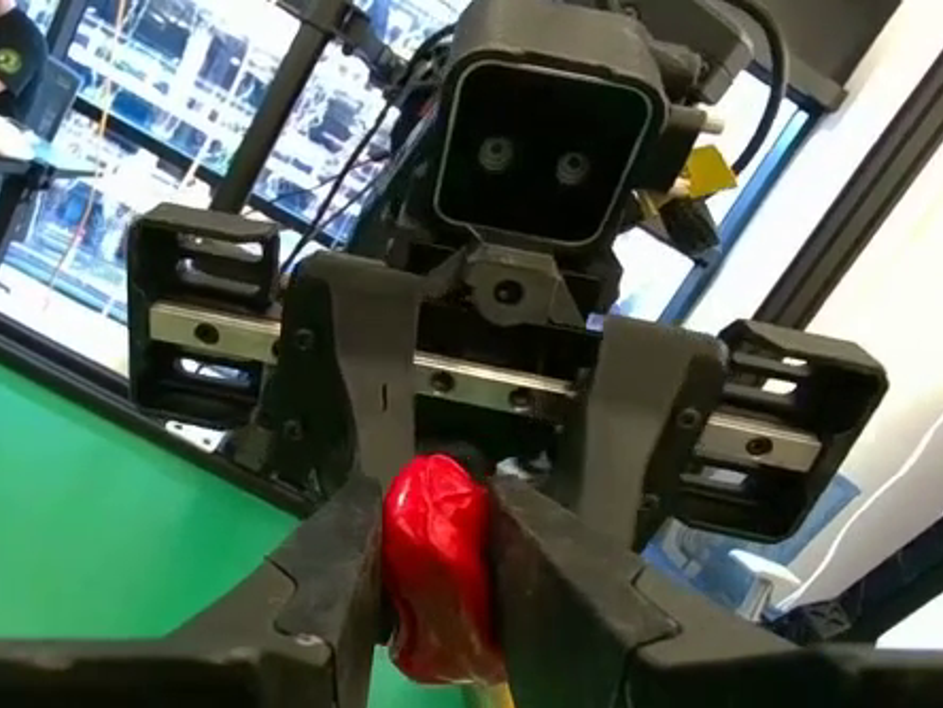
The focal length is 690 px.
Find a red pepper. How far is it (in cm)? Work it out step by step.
Position in the image: (442, 647)
Edge pixels: (427, 455), (449, 684)
Size in pixels = sqrt((449 - 427)^2 + (684 - 455)^2) = 230 px
Physical size: about 3.4 cm
Depth = focal length * physical size / size in pixels = 690 * 3.4 / 230 = 10.2 cm
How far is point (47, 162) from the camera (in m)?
1.996
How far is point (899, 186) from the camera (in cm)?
57.4
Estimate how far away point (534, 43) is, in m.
0.155
